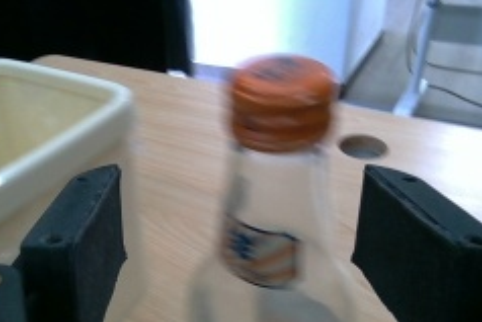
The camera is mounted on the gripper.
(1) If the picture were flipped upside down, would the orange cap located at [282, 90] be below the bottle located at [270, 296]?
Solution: yes
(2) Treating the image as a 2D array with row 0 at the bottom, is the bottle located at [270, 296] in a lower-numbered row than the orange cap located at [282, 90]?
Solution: yes
